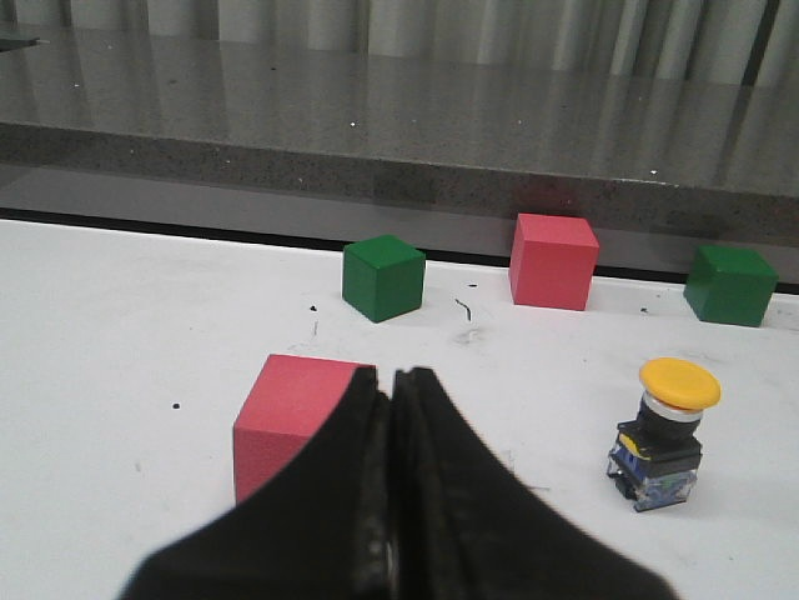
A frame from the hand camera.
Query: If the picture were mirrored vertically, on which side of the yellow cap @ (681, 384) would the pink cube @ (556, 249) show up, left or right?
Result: Left.
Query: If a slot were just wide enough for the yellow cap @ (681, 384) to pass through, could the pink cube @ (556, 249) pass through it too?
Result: No.
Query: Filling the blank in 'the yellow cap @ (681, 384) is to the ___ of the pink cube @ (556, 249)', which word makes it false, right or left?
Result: Left.
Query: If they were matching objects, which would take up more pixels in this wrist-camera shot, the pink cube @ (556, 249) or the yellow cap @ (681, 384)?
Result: The yellow cap.
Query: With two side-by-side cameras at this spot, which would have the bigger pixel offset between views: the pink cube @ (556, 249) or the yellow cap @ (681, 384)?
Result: The yellow cap.
